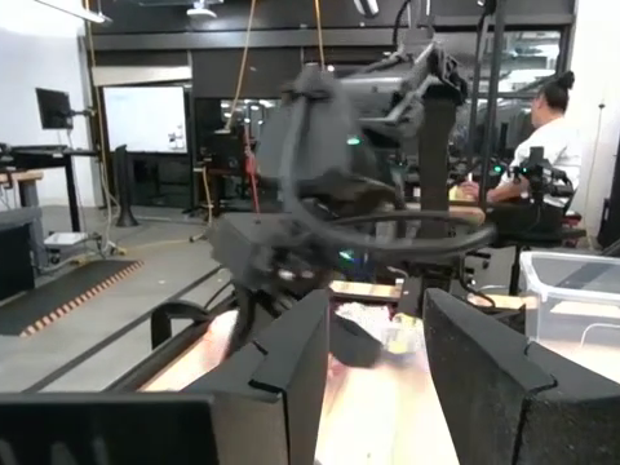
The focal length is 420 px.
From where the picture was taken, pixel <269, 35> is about 16 feet away.
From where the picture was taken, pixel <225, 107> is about 17 feet away.
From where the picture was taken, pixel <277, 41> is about 16 feet away.
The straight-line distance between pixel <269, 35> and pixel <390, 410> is 17 feet.
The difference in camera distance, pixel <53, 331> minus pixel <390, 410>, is 7 feet.
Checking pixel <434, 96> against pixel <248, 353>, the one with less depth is pixel <248, 353>.
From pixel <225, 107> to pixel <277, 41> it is 3 feet.
